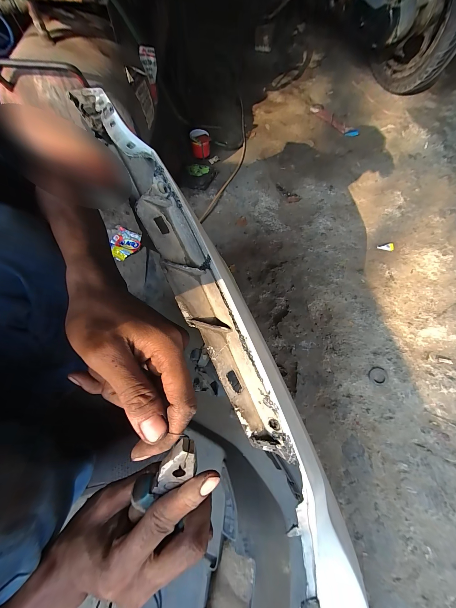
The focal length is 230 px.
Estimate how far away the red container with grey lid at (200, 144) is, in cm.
88.4
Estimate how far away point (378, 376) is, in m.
0.571
